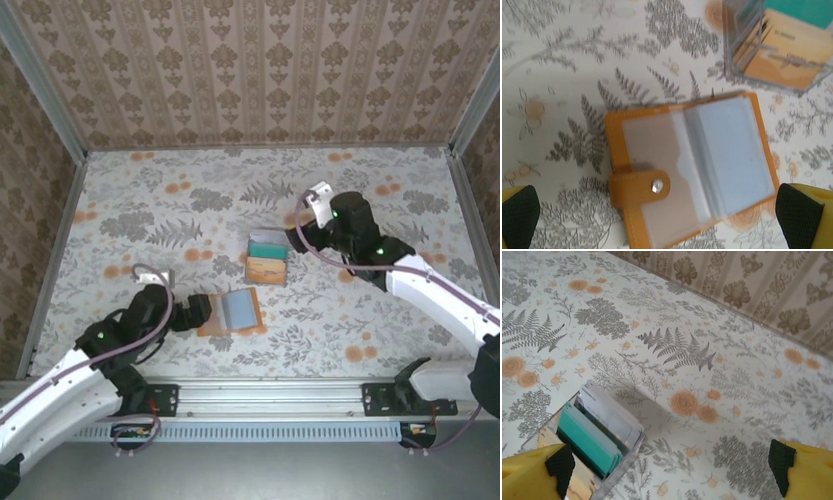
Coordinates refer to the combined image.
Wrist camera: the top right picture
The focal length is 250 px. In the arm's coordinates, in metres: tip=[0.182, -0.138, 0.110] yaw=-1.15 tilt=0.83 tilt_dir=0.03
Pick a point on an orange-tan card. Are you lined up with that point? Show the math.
Orange-tan card: pixel (793, 49)
Where the gripper would land, going straight down: (611, 191)
Gap right in the image ≈ 0.170 m
Gap up in the image ≈ 0.127 m
Image right, in the arm's axes = (cos(yaw), sin(yaw)) = (cos(-1.15), sin(-1.15)) = (0.408, -0.913)
Image up, in the arm's axes = (-sin(yaw), cos(yaw)) = (0.913, 0.408)
Move = gap right × image right + gap up × image up = 0.170 × (0.408, -0.913) + 0.127 × (0.913, 0.408) = (0.185, -0.103) m
New position = tip + move = (0.182, -0.138) + (0.185, -0.103) = (0.367, -0.241) m
Length of the move = √(0.185² + (-0.103)²) = 0.212 m
Lined up (within 0.02 m)? 0.212 ≥ 0.02, so no
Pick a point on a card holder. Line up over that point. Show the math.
Card holder: pixel (692, 169)
Where the gripper would land, going straight down: (611, 191)
Gap right in the image ≈ 0.068 m
Gap up in the image ≈ 0.015 m
Image right, in the arm's axes = (cos(yaw), sin(yaw)) = (cos(-1.15), sin(-1.15)) = (0.408, -0.913)
Image up, in the arm's axes = (-sin(yaw), cos(yaw)) = (0.913, 0.408)
Move = gap right × image right + gap up × image up = 0.068 × (0.408, -0.913) + 0.015 × (0.913, 0.408) = (0.041, -0.056) m
New position = tip + move = (0.182, -0.138) + (0.041, -0.056) = (0.223, -0.194) m
Length of the move = √(0.041² + (-0.056)²) = 0.069 m
Lined up before moving (within 0.02 m)? 0.069 ≥ 0.02, so no
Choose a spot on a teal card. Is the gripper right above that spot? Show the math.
Teal card: pixel (798, 0)
Where the gripper would land, going straight down: (611, 191)
Gap right in the image ≈ 0.164 m
Gap up in the image ≈ 0.168 m
Image right, in the arm's axes = (cos(yaw), sin(yaw)) = (cos(-1.15), sin(-1.15)) = (0.408, -0.913)
Image up, in the arm's axes = (-sin(yaw), cos(yaw)) = (0.913, 0.408)
Move = gap right × image right + gap up × image up = 0.164 × (0.408, -0.913) + 0.168 × (0.913, 0.408) = (0.220, -0.081) m
New position = tip + move = (0.182, -0.138) + (0.220, -0.081) = (0.402, -0.219) m
Length of the move = √(0.220² + (-0.081)²) = 0.234 m
Lined up (within 0.02 m)? 0.234 ≥ 0.02, so no
